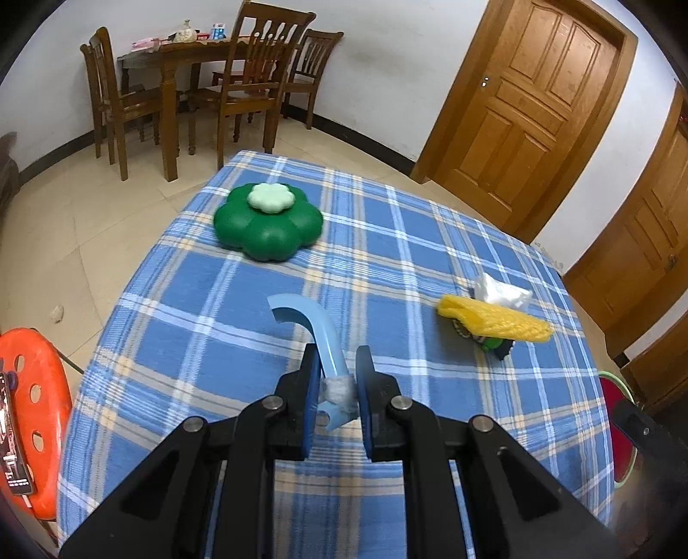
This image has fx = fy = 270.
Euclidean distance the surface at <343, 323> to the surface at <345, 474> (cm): 10.4
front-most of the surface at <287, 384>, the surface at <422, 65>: surface at <287, 384>
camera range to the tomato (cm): Not in view
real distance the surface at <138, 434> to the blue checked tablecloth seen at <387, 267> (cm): 23.6
